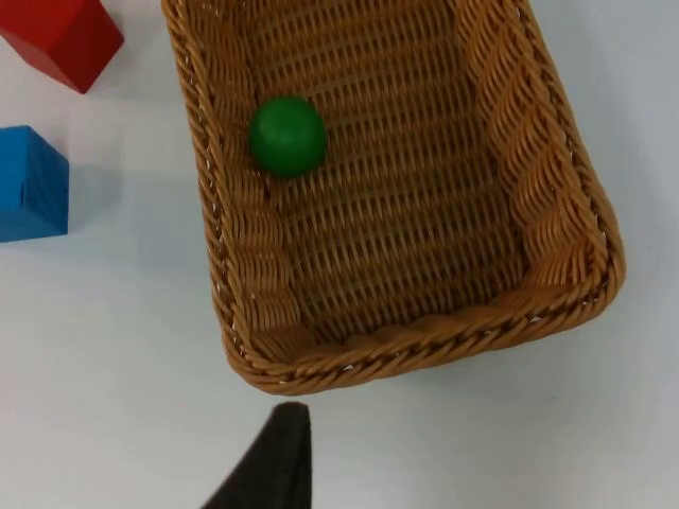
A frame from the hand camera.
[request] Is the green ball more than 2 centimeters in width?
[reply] Yes
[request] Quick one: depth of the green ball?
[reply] Approx. 34.6 centimeters
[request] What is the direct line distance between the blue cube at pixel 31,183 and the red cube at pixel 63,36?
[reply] Approx. 9.1 centimeters
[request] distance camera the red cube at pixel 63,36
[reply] Approx. 38.0 centimeters
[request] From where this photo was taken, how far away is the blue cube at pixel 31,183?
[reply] Approx. 36.1 centimeters
